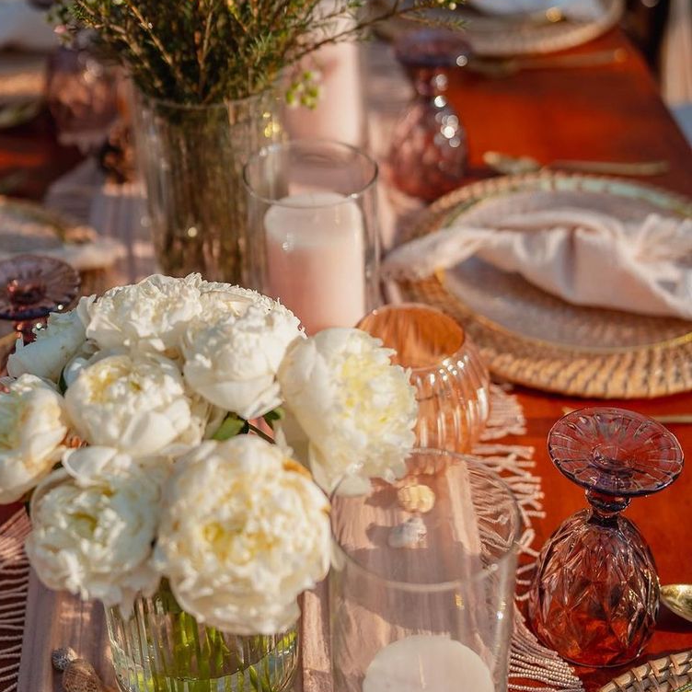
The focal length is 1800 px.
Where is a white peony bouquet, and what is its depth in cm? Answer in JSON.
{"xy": [187, 447], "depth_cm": 109.8}
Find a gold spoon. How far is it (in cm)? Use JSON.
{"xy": [571, 164], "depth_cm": 186.4}
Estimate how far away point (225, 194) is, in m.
1.58
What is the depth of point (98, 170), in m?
1.94
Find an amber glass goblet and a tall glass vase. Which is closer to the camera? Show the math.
Amber glass goblet: pixel (600, 539), depth ≈ 127.2 cm
Tall glass vase: pixel (202, 178), depth ≈ 157.4 cm
Comparison: 127.2 < 157.4
Closer: amber glass goblet
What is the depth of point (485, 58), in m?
2.11
